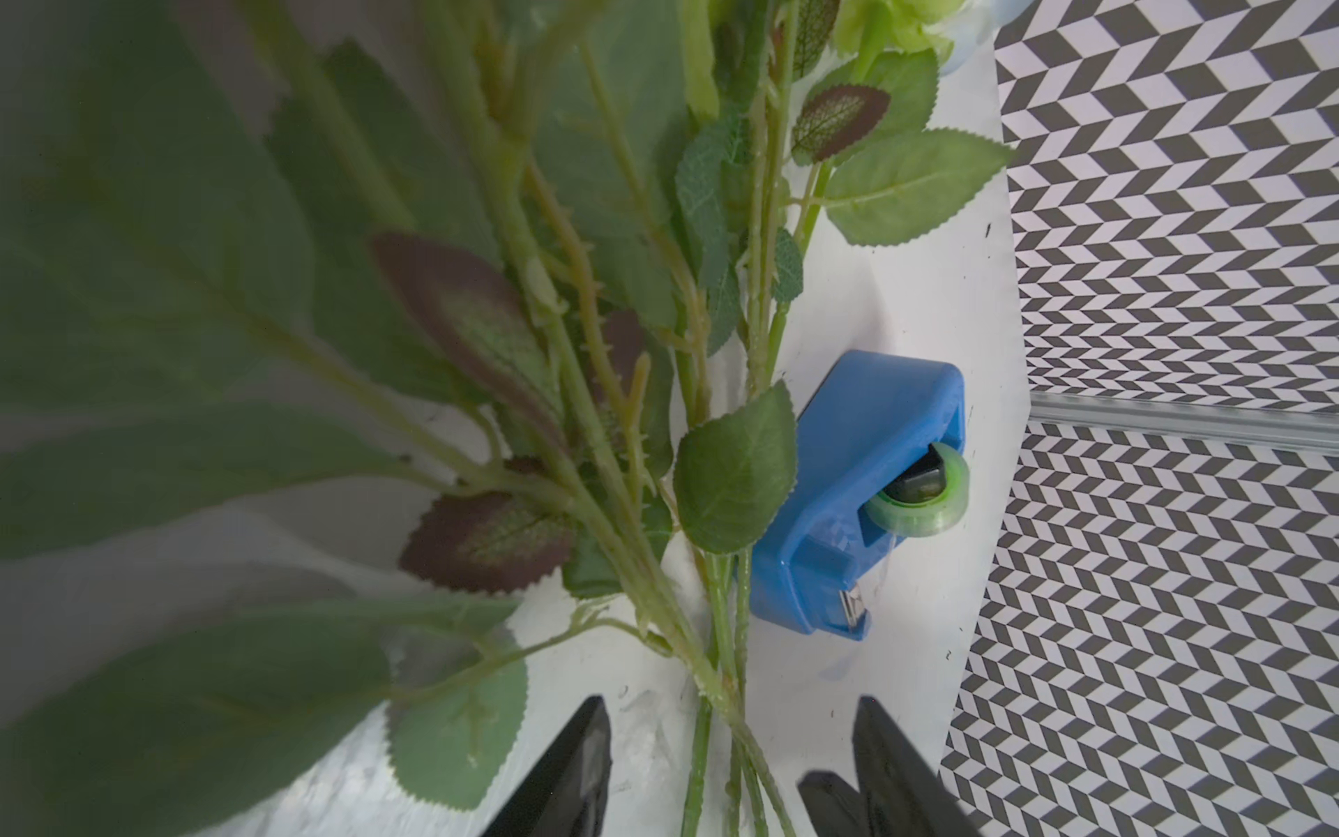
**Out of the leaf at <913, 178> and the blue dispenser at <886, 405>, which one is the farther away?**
blue dispenser

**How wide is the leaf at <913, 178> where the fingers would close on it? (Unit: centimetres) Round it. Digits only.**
3

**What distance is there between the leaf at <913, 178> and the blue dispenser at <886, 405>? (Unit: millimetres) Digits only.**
75

